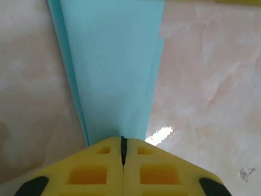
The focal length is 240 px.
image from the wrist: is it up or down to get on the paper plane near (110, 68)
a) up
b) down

a)

